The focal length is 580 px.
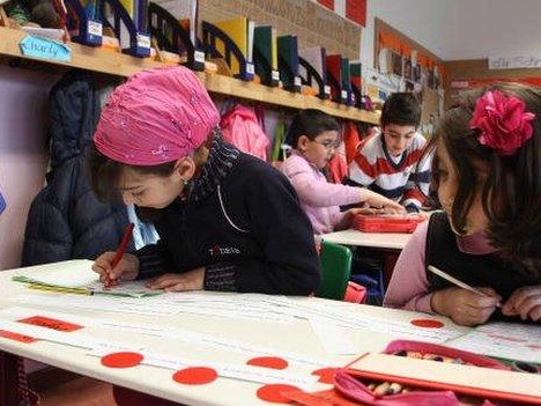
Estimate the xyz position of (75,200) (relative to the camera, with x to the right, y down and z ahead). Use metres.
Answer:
(-0.69, -0.01, 2.11)

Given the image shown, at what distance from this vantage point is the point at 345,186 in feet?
8.84

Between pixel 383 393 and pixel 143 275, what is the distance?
0.92m

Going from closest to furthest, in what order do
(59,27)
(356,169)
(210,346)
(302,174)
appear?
(210,346)
(59,27)
(302,174)
(356,169)

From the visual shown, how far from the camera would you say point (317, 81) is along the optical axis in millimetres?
3512

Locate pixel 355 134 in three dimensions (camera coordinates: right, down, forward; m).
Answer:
(0.60, -0.48, 4.11)

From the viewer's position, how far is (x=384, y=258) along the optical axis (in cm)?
261

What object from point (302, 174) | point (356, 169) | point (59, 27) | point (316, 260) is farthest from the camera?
point (356, 169)

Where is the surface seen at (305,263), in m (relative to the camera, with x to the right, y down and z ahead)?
(0.08, 0.13, 1.27)

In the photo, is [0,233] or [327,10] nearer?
[0,233]

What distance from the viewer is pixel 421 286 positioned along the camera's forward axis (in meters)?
1.19

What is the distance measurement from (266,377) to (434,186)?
53cm

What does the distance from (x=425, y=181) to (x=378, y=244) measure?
1209mm

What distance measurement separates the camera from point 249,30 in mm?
2854

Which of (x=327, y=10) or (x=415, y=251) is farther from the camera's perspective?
(x=327, y=10)

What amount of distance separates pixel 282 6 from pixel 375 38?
1.46 meters

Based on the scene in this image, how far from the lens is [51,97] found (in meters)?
2.12

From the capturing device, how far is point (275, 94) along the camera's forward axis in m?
3.05

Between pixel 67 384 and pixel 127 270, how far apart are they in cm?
119

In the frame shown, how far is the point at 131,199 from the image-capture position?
129cm

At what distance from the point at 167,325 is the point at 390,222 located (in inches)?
68.4

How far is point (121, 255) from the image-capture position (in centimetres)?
141

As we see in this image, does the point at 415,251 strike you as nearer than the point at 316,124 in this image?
Yes
